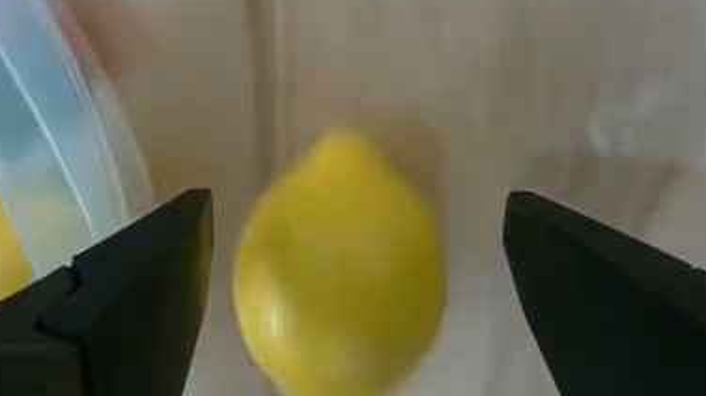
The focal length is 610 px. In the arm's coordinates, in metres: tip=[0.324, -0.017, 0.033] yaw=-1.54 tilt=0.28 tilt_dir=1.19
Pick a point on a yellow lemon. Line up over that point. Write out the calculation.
Yellow lemon: at (340, 264)
Going straight down, the gripper lands at: (381, 173)
Offset right in the picture: about -0.004 m
Offset up in the picture: about -0.014 m
Picture right, in the arm's axes = (cos(yaw), sin(yaw)) = (cos(-1.54), sin(-1.54)) = (0.031, -1.000)
Picture up, in the arm's axes = (-sin(yaw), cos(yaw)) = (1.000, 0.031)
Move = offset right * picture right + offset up * picture up = -0.004 * (0.031, -1.000) + (-0.014) * (1.000, 0.031) = (-0.014, 0.004) m
Goal = tip + move = (0.324, -0.017) + (-0.014, 0.004) = (0.310, -0.013) m
Length of the move = sqrt((-0.014)^2 + 0.004^2) = 0.015 m
Lined up to begin with (within 0.02 m)? 0.015 < 0.02, so yes
